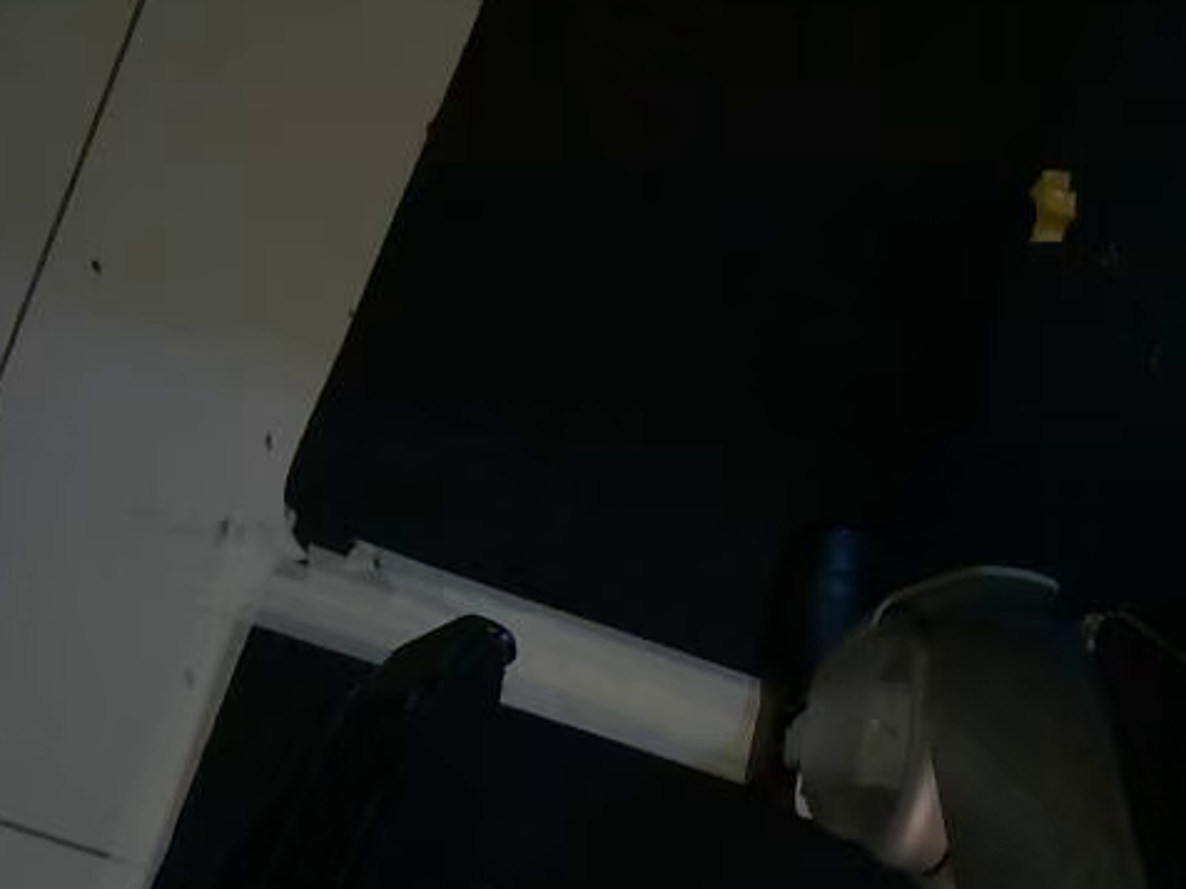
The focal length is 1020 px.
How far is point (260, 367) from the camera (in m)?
0.62
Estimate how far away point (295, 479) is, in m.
0.63
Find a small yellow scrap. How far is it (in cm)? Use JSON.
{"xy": [1052, 195], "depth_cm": 67.7}
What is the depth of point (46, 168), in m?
0.60
